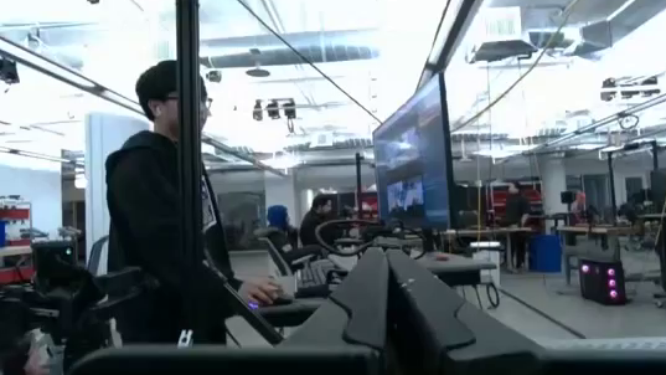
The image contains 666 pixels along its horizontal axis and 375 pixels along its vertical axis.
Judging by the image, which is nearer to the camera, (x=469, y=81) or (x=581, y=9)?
(x=581, y=9)

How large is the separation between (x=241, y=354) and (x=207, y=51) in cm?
442.9

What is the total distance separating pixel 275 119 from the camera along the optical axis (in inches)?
202.29

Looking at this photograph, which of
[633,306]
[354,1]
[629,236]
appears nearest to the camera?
[354,1]

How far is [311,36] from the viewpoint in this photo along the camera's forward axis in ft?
13.113

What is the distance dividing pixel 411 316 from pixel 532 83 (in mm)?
5557

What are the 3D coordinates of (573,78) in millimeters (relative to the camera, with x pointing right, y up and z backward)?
(2967, 1337, -4860)

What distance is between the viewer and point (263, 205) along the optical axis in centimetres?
500.5

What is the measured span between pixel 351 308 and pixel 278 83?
5097mm

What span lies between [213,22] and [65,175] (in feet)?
9.123

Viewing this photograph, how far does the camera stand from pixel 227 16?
3.703 meters

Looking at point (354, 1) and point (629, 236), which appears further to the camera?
point (629, 236)

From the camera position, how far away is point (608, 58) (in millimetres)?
4300

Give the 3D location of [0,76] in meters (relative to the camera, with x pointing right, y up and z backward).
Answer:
(-3.280, 1.096, -4.109)

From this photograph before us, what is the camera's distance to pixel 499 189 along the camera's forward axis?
5308 mm

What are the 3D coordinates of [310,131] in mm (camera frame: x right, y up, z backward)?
(-274, 710, -5134)

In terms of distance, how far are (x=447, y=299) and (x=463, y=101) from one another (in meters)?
5.318

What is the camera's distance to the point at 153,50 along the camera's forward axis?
4.137 metres

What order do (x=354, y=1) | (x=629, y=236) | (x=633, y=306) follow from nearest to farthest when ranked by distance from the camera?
(x=354, y=1) < (x=633, y=306) < (x=629, y=236)

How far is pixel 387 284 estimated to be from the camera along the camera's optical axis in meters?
0.084

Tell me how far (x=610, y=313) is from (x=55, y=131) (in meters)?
6.452

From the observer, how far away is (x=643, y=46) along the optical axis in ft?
13.280

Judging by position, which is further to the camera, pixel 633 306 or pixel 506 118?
pixel 506 118
